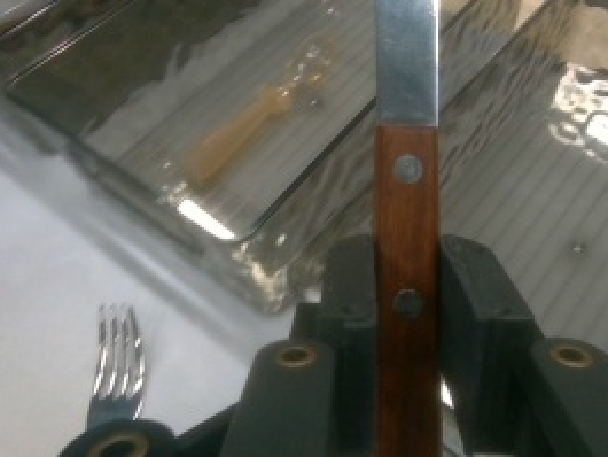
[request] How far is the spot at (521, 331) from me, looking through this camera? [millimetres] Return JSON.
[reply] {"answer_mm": 67}
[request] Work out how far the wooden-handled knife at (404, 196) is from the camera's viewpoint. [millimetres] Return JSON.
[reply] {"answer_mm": 86}
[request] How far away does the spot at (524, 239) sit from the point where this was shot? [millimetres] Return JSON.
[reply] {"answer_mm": 253}
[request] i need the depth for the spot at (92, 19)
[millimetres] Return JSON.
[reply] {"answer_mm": 270}
